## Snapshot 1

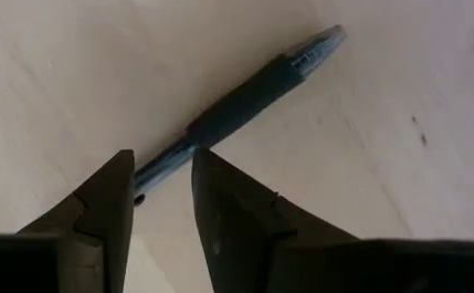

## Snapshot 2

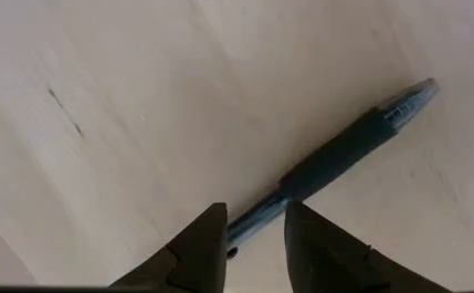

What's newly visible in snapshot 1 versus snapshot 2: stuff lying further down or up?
down
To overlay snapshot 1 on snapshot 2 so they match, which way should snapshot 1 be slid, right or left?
right
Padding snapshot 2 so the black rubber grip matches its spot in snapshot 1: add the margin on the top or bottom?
bottom
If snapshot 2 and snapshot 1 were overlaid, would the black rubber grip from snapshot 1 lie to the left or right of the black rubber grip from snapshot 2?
left
